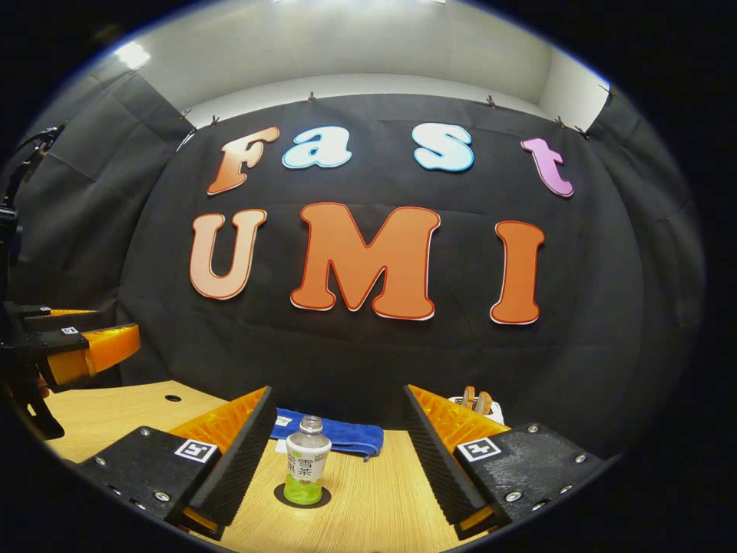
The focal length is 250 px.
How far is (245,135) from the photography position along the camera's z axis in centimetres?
72.0

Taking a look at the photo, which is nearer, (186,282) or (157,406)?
(157,406)

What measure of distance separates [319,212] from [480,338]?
1.649 ft

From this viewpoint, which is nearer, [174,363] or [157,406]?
[157,406]

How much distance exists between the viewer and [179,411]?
0.377m

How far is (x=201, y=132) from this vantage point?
800 millimetres

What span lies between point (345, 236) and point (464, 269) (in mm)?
281

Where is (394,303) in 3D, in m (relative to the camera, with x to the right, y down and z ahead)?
(0.057, 0.065, 0.515)

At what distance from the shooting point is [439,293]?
51.3cm

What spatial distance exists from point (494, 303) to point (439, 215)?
259 mm

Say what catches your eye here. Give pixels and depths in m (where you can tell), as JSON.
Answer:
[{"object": "blue cloth", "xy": [342, 434], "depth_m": 0.419}, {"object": "water bottle", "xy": [306, 461]}, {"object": "counter", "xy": [104, 415]}, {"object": "toaster", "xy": [477, 403]}, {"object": "dark round coaster", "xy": [324, 500]}]

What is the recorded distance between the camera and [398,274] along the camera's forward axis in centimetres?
52.5

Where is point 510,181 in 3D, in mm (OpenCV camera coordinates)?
(396, -291, 546)

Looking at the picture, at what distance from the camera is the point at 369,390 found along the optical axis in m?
0.501

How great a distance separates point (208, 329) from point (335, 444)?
0.489m

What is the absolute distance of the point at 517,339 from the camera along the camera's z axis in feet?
1.573

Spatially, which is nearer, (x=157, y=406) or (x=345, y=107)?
(x=157, y=406)

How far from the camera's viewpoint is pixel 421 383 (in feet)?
1.616
